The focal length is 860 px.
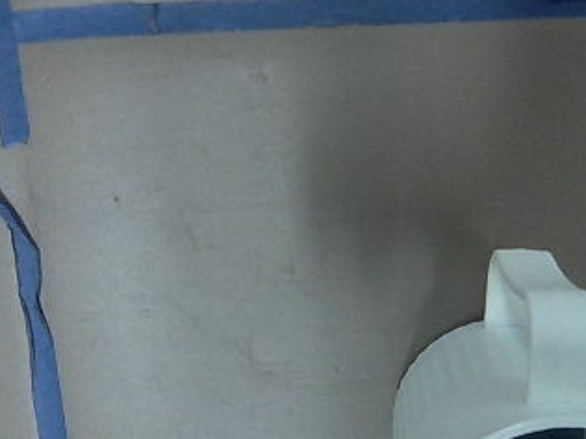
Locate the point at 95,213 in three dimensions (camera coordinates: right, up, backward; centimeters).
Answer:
(-6.6, 0.2, -29.8)

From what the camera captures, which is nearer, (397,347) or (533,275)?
(533,275)

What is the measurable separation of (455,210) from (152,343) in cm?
11.5

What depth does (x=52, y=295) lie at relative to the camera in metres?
0.30

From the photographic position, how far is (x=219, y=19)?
11.16 inches

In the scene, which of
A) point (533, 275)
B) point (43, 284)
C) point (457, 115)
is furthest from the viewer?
point (43, 284)

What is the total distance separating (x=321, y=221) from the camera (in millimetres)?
294

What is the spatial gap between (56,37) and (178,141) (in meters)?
0.05

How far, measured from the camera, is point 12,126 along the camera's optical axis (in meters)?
0.29

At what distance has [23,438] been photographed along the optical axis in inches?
12.43

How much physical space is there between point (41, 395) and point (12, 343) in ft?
0.07

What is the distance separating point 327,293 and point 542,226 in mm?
78

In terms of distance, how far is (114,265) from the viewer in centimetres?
30.1

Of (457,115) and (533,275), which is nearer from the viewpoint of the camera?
(533,275)

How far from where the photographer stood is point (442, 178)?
0.945ft

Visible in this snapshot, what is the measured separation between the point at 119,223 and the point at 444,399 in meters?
0.13

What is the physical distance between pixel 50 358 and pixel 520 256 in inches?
6.56

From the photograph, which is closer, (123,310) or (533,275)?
(533,275)

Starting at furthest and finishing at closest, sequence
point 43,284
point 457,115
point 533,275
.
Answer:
point 43,284 > point 457,115 > point 533,275

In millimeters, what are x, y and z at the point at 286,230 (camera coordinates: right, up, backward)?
(-2, -4, -295)

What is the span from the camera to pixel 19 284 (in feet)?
1.00

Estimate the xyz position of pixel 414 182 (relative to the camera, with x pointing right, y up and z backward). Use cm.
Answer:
(4.1, 1.3, -28.9)

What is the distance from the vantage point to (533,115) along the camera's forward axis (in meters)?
0.28
